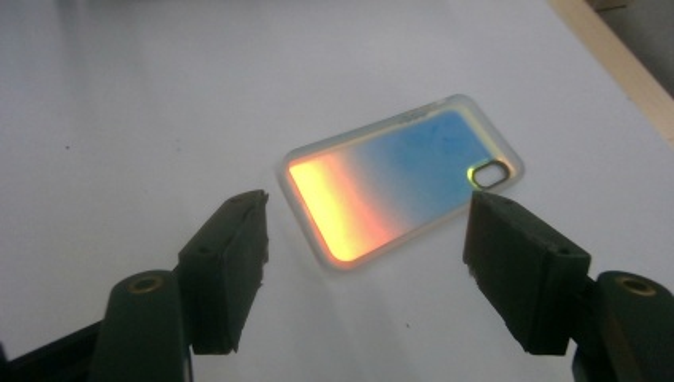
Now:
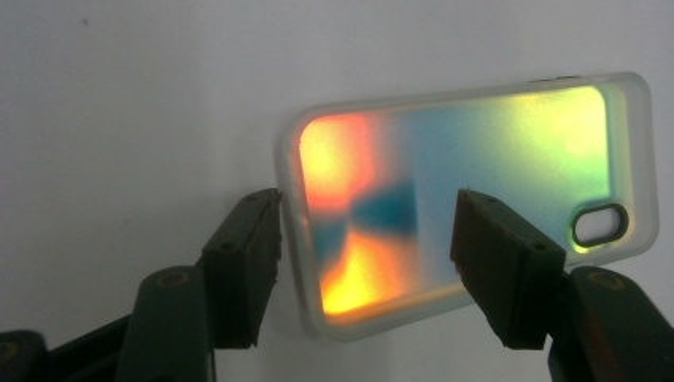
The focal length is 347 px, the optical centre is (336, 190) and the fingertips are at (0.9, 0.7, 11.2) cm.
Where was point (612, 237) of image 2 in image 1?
[504, 178]
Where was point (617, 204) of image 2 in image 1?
[495, 160]
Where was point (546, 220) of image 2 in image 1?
[457, 181]
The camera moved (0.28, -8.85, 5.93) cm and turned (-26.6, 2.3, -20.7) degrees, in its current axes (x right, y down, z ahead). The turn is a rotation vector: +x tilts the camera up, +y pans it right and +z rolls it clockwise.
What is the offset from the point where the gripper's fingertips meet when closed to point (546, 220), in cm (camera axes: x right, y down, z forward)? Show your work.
Match in image 1: (457, 181)
Lens distortion: small
Without the rotation = (457, 181) rotated by (26.6, -2.3, 20.7) degrees = (478, 58)
Shift in y = 58 - 220 = -162 px
Pixels from centre = 58 - 190 = -132 px
Depth = (focal length * move down - pixels from centre * move ahead) / shift = (347 * (-8.85) - (-132) * 5.93) / (-162) = (-3070.95 - (-782.76)) / (-162) = -2288.19 / (-162) = 14.1 cm
Right of the camera = (x - centre x) * depth / focal length = (546 - 336) * 14.1 / 347 = 8.5 cm
Down from the camera = (y - centre y) * depth / focal length = (220 - 190) * 14.1 / 347 = 1.2 cm
From the fingertips = (right, down, depth) - fingertips = (8.5, 1.2, 14.1) - (0.9, 0.7, 11.2) = (7.6, 0.5, 2.9) cm
If I closed now, would that point be between the fingertips? no
